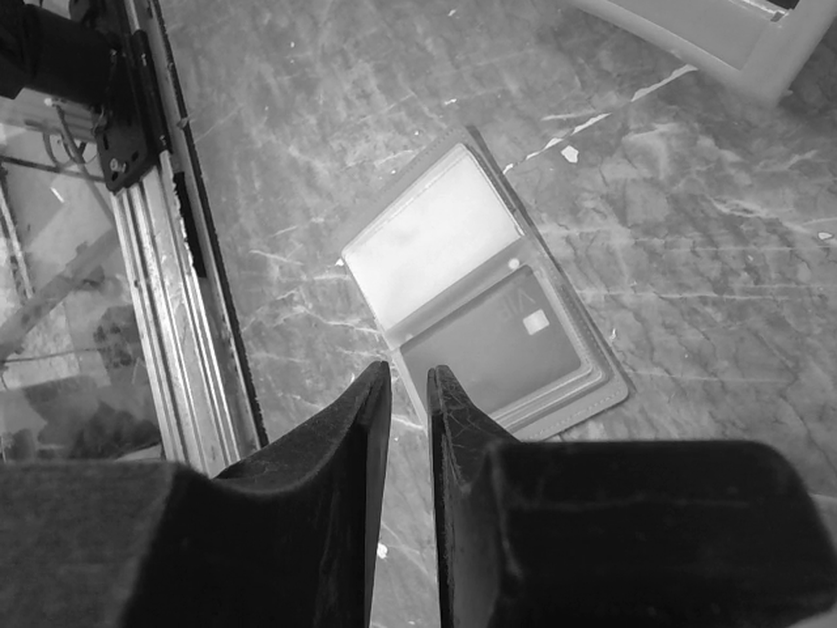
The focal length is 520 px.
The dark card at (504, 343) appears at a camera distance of twenty-five centimetres.
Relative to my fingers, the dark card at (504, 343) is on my right.
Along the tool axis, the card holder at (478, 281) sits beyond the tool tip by nine centimetres.
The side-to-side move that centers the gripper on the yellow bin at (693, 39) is ten centimetres right.
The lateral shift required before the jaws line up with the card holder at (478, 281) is three centimetres right.
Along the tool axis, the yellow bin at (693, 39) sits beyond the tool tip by eleven centimetres.
